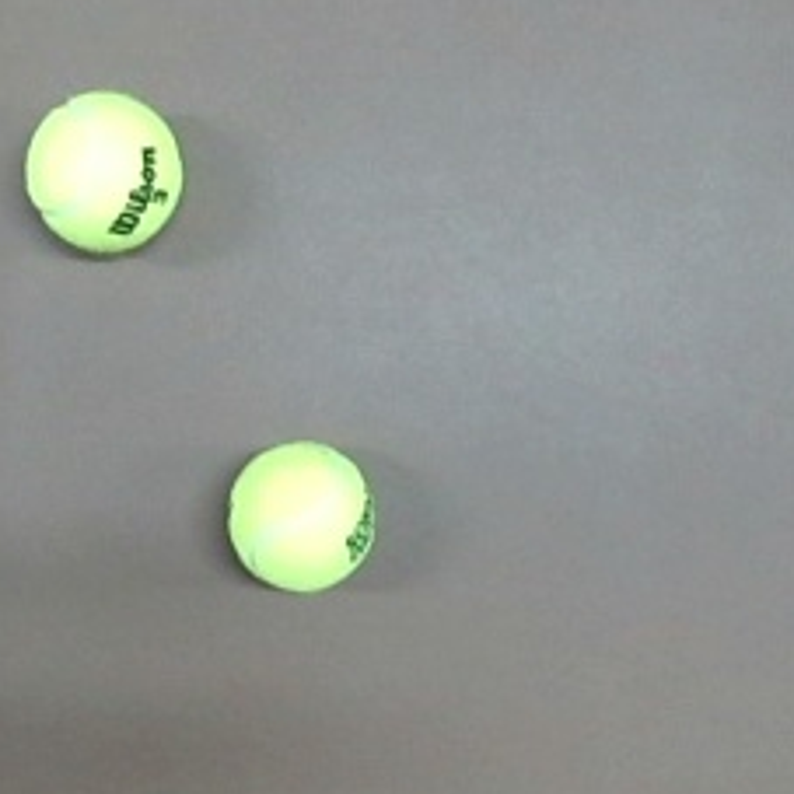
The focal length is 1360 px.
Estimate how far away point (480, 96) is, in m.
0.646
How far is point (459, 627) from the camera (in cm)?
66.8
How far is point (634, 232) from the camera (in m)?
0.658
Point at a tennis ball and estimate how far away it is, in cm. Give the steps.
Location: (106, 155)
Opposite edges: (48, 227), (160, 116)
Apparent size = sqrt((160 - 48)**2 + (227 - 116)**2) = 158 px
True size ~ 6.8 cm
Depth = focal length * true size / apparent size = 1360 * 6.8 / 158 = 58.5 cm
